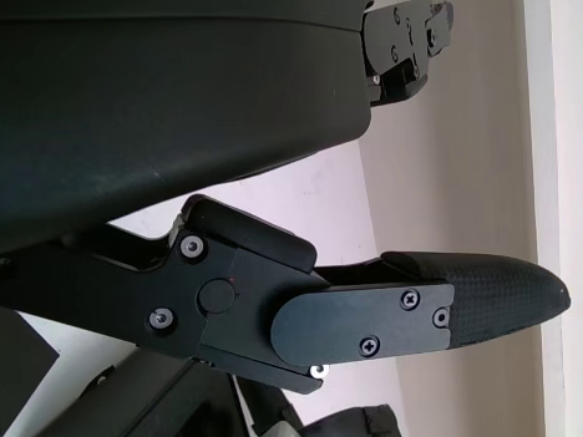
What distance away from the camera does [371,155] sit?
2.089ft

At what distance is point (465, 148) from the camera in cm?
59.8

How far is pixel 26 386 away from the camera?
0.13m

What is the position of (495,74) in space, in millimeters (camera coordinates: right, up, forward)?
(239, 170, 562)

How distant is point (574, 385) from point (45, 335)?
688 mm

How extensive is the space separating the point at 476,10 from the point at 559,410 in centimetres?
51.8

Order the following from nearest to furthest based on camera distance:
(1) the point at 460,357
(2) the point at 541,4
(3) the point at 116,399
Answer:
1. (3) the point at 116,399
2. (2) the point at 541,4
3. (1) the point at 460,357

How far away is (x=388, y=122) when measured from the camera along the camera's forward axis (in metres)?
0.62

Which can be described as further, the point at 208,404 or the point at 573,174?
the point at 573,174

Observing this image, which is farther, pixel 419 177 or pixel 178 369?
pixel 419 177

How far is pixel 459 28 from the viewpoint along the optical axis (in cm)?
56.4

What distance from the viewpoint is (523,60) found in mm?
535

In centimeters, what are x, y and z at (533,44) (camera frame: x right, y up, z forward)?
(26.7, 19.2, 52.4)

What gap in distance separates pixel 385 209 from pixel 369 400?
9.68 inches

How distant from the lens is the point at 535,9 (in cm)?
51.4

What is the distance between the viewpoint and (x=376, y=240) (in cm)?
66.6

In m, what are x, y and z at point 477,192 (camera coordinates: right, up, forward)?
(0.237, 0.033, 0.607)

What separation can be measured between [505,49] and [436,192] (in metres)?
0.19

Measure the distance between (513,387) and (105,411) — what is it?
0.65 m

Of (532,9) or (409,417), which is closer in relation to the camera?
(532,9)

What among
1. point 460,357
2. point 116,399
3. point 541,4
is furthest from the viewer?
point 460,357

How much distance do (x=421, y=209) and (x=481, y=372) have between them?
259mm

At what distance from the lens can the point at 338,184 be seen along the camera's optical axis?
0.52 meters
